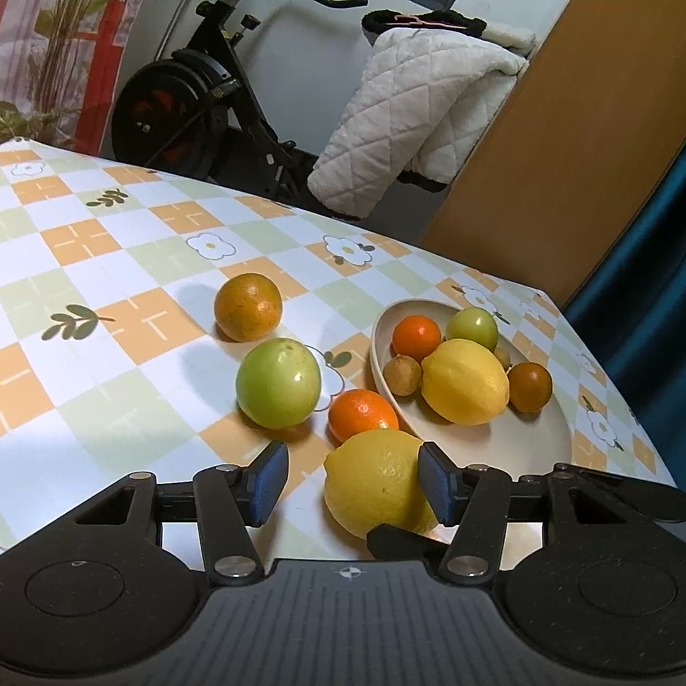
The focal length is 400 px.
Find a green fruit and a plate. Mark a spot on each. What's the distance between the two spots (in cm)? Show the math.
Green fruit: at (279, 384), depth: about 19.4 cm
Plate: at (517, 444), depth: about 30.1 cm
Gap across the image: about 18.1 cm
Depth gap = 30.1 - 19.4 = 10.7 cm
Distance = sqrt(gap across the image^2 + depth gap^2) = sqrt(18.1^2 + 10.7^2) = 21.0 cm
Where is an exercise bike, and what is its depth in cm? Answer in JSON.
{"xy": [171, 110], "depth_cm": 91.9}
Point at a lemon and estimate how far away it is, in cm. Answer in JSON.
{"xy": [373, 487], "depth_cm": 15.7}
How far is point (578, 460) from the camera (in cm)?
33.0
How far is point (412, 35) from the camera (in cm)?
65.7
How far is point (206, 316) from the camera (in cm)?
25.5
